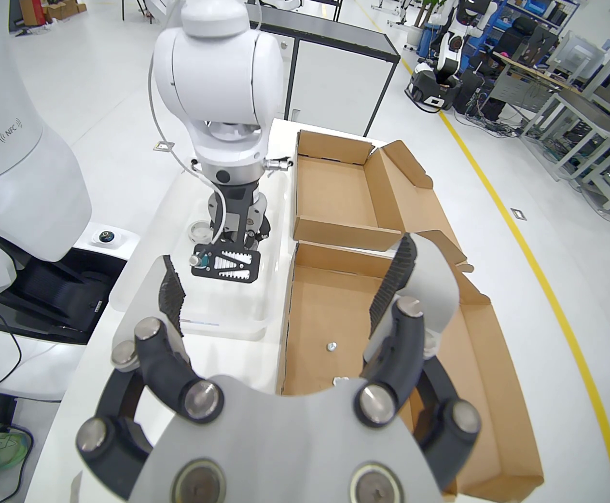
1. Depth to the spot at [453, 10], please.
264cm
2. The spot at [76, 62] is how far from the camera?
208cm
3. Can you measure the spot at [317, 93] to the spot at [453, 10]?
350cm
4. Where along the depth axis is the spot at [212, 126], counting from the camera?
22cm
